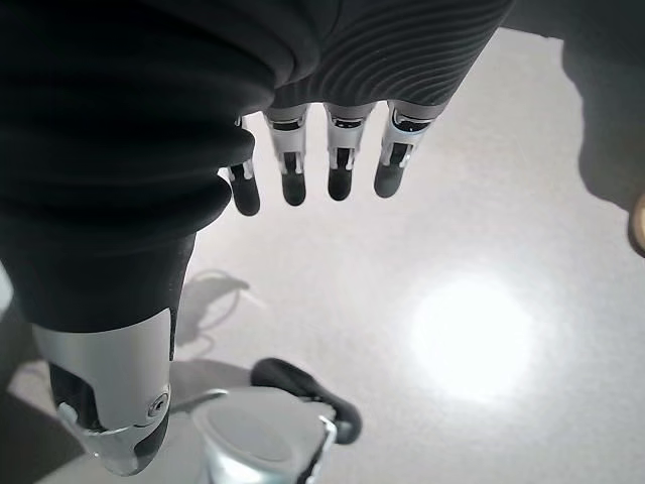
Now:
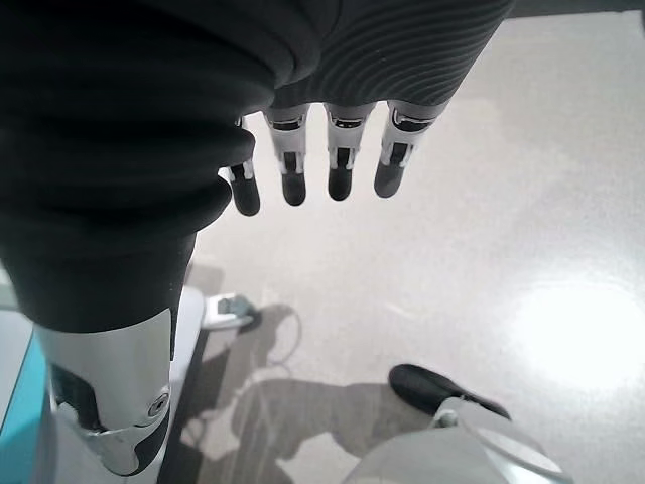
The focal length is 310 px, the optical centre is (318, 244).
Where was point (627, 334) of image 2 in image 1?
[484, 349]
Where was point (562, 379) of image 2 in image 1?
[418, 387]
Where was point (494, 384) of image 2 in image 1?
[354, 386]
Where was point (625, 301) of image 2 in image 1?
[488, 317]
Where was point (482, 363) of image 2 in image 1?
[346, 364]
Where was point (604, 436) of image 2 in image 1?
[445, 446]
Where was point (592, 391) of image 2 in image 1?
[442, 401]
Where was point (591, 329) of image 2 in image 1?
[452, 340]
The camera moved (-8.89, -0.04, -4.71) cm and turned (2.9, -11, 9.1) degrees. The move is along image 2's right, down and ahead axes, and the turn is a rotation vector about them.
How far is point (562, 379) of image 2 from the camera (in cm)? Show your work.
Match in image 1: (418, 387)
Lens distortion: small
Without the rotation = (418, 387) rotated by (-2.9, 11, -9.1) degrees = (519, 396)
Disparity in x = 519 - 562 = -43 px
Pixels from centre = 519 - 318 = 201 px
Depth = (focal length * move right - pixels from centre * move ahead) / disparity = (310 * (-8.89) - 201 * (-4.71)) / (-43) = (-2755.9 - (-946.71)) / (-43) = -1809.19 / (-43) = 42.1 cm
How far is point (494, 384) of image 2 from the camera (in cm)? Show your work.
Match in image 1: (354, 386)
Lens distortion: small
Without the rotation = (354, 386) rotated by (-2.9, 11, -9.1) degrees = (444, 400)
Disparity in x = 444 - 494 = -50 px
Pixels from centre = 444 - 318 = 126 px
Depth = (focal length * move right - pixels from centre * move ahead) / disparity = (310 * (-8.89) - 126 * (-4.71)) / (-50) = (-2755.9 - (-593.46)) / (-50) = -2162.44 / (-50) = 43.2 cm
